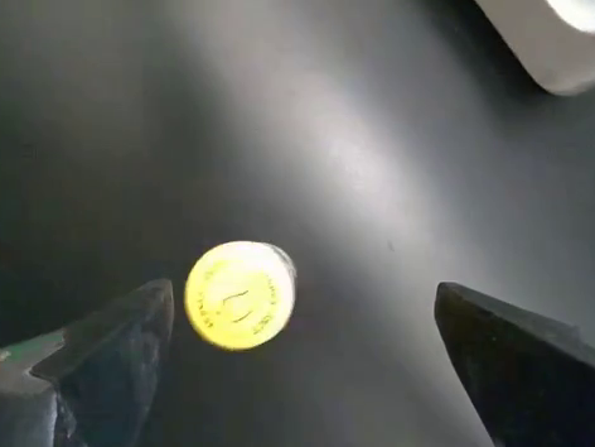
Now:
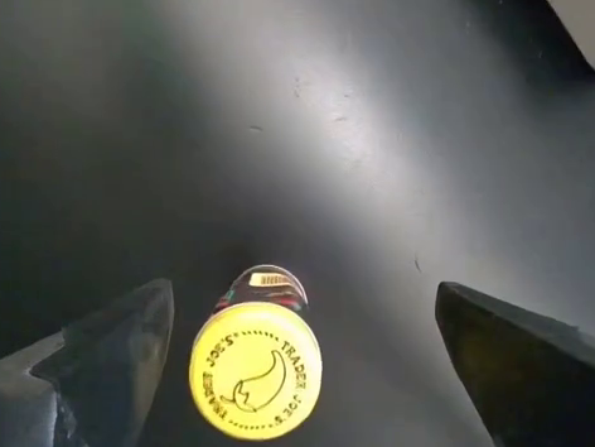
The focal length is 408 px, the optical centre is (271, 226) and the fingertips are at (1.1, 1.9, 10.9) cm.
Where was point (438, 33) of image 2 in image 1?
[410, 57]
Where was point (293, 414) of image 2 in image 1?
[265, 327]
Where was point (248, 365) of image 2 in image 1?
[232, 285]
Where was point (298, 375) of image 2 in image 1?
[271, 295]
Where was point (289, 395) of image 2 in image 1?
[263, 311]
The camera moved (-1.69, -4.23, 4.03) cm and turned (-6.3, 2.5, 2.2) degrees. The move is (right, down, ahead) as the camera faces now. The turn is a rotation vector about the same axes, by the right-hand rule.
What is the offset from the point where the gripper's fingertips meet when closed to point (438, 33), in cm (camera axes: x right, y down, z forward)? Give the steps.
In image 1: (410, 57)
Lens distortion: small
Corrected for the turn = (410, 57) rotated by (6.3, -2.5, -2.2) degrees = (390, -1)
Parallax in x = 390 - 438 = -48 px
Pixels from centre = 390 - 271 = 119 px
Depth = (focal length * move right - pixels from centre * move ahead) / parallax = (408 * (-1.69) - 119 * 4.03) / (-48) = (-689.52 - 479.57) / (-48) = -1169.09 / (-48) = 24.4 cm
Right of the camera = (x - centre x) * depth / focal length = (438 - 271) * 24.4 / 408 = 10.0 cm
Down from the camera = (y - centre y) * depth / focal length = (33 - 226) * 24.4 / 408 = -11.5 cm
From the fingertips = (right, down, depth) - fingertips = (10.0, -11.5, 24.4) - (1.1, 1.9, 10.9) = (8.9, -13.4, 13.5) cm
If I closed now, would that point be between the fingertips? no
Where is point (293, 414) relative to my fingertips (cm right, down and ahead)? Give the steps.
In image 1: (265, 327)
Lens distortion: small
Corrected for the turn = (265, 327) rotated by (6.3, -2.5, -2.2) degrees = (250, 281)
Parallax in y = 281 - 414 = -133 px
Pixels from centre = 281 - 226 = 55 px
Depth = (focal length * move down - pixels from centre * move ahead) / parallax = (408 * (-4.23) - 55 * 4.03) / (-133) = (-1725.84 - 221.65) / (-133) = -1947.49 / (-133) = 14.6 cm
Right of the camera = (x - centre x) * depth / focal length = (293 - 271) * 14.6 / 408 = 0.8 cm
Down from the camera = (y - centre y) * depth / focal length = (414 - 226) * 14.6 / 408 = 6.7 cm
From the fingertips = (right, down, depth) - fingertips = (0.8, 6.7, 14.6) - (1.1, 1.9, 10.9) = (-0.3, 4.8, 3.7) cm
If I closed now, would that point be between the fingertips? no
